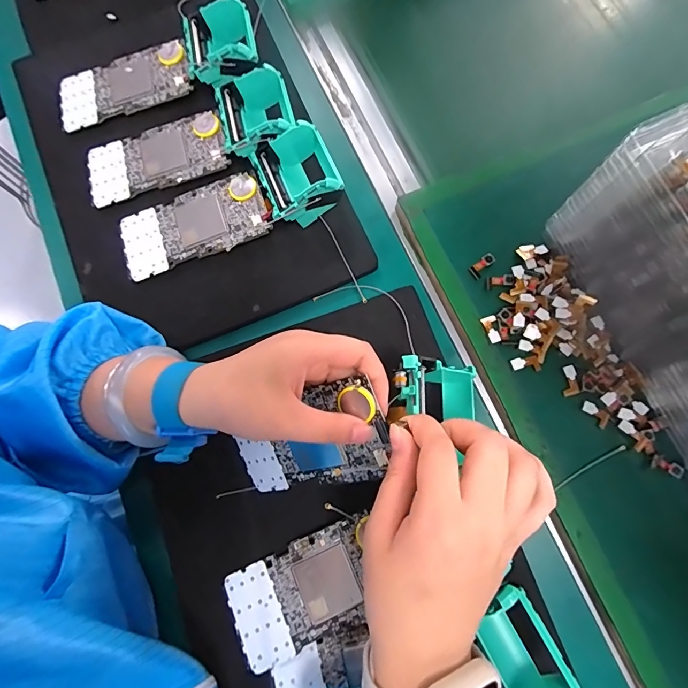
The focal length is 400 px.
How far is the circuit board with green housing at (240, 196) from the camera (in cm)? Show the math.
Endpoints: (128, 271), (331, 158)
Actual size ≈ 19.4 cm
Size in the image = √((331 - 128)² + (271 - 158)²) = 232 px
Depth = focal length · actual size / size in the image = 400 · 19.4 / 232 = 33.4 cm
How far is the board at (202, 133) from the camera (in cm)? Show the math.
Endpoints: (90, 192), (287, 95)
Actual size ≈ 19.1 cm
Size in the image = √((287 - 90)² + (192 - 95)²) = 220 px
Depth = focal length · actual size / size in the image = 400 · 19.1 / 220 = 34.7 cm
